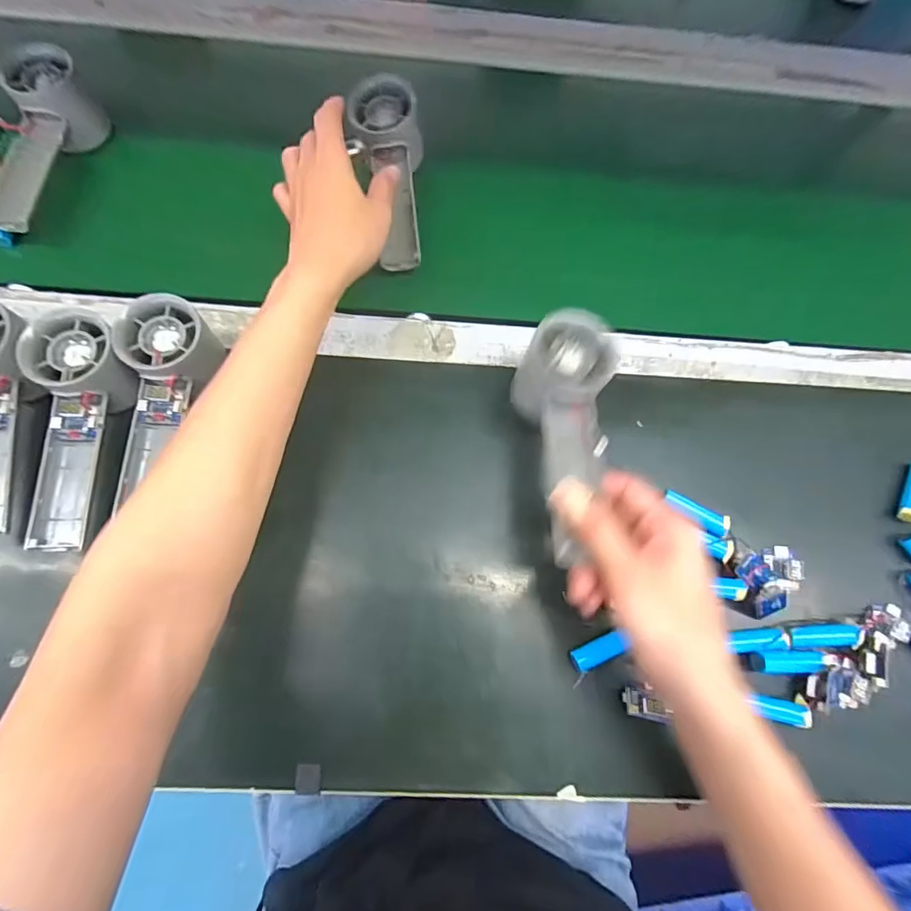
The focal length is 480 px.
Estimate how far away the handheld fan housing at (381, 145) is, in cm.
39.8
